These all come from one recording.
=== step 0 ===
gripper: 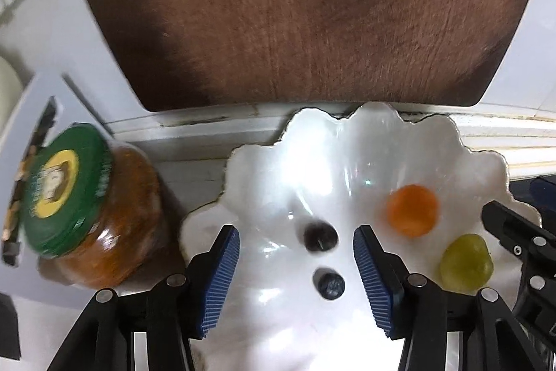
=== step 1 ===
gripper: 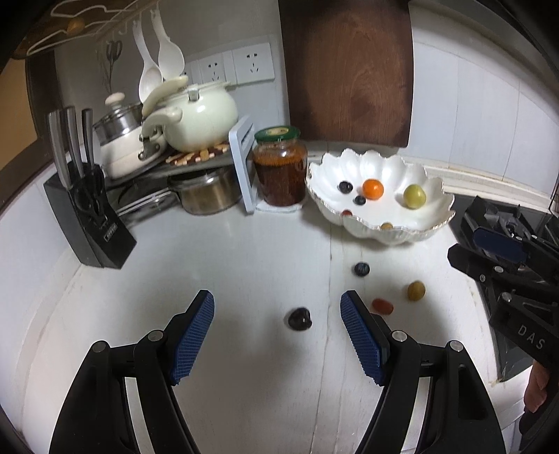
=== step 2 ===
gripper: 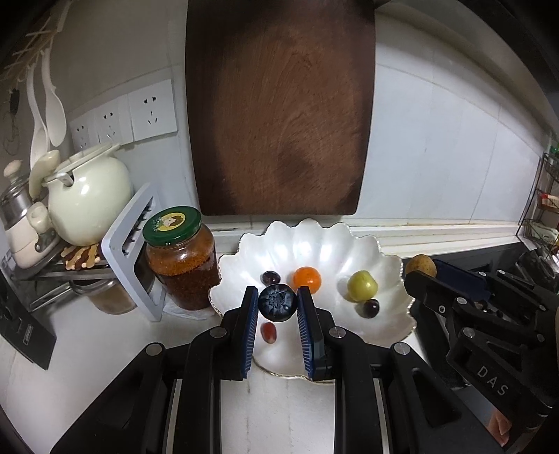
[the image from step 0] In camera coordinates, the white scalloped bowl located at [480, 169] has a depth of 18 cm.
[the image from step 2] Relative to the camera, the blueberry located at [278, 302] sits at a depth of 11 cm.
